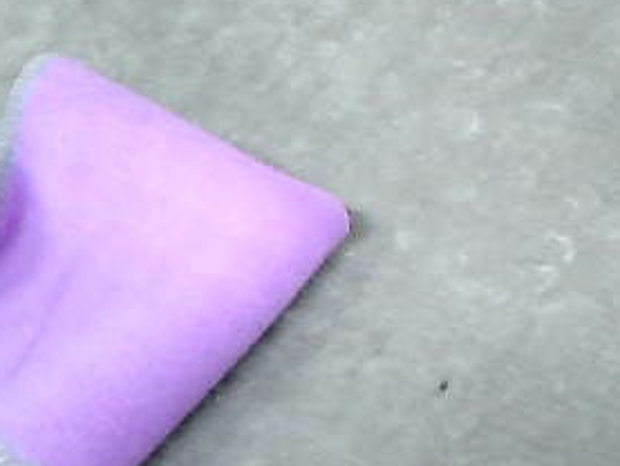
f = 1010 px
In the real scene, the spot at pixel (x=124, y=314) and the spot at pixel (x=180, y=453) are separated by 4.8 cm, point to point.
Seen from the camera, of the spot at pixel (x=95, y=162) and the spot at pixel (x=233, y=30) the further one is the spot at pixel (x=233, y=30).
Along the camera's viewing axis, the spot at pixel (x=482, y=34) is 37.5 cm out.
